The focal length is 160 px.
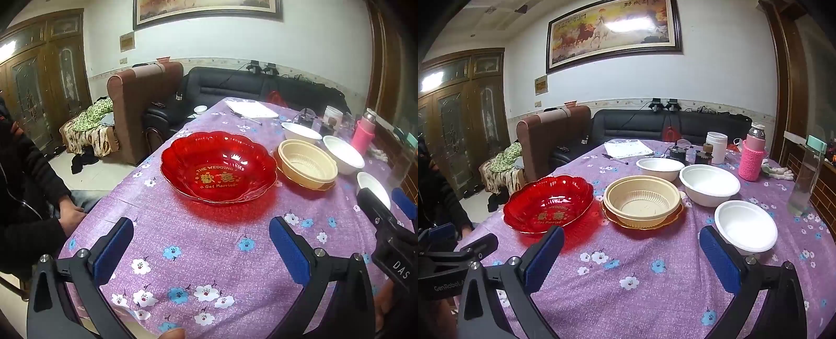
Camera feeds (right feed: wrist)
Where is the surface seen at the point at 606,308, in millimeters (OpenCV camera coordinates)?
(-27, 170, 144)

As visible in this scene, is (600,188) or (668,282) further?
(600,188)

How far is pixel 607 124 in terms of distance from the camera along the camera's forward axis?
1701 mm

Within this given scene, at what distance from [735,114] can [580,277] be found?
1905mm

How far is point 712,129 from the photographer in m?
1.383

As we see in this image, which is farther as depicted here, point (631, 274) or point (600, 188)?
point (600, 188)

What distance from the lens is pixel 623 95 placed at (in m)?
1.774

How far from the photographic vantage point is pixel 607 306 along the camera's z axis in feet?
0.480

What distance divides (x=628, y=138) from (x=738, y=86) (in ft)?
4.534

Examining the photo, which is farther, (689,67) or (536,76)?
(536,76)

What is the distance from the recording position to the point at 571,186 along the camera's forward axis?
14.29 inches

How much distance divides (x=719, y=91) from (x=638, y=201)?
1.702 meters

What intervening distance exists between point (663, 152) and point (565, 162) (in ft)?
3.262

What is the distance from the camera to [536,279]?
59mm

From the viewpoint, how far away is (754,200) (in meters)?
0.324

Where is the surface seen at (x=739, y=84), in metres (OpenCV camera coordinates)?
(1.218, -0.956, 1.280)

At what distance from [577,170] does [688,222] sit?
374mm

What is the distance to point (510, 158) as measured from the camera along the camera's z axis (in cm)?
157.2

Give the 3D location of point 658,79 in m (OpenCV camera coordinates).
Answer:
(0.344, -1.005, 1.574)

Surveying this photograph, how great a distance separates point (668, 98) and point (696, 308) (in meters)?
1.806

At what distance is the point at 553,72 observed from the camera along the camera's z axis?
1892mm

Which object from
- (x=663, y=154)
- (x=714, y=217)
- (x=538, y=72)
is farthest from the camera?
(x=538, y=72)

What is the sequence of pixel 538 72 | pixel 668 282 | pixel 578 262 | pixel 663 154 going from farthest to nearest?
pixel 538 72 → pixel 663 154 → pixel 578 262 → pixel 668 282
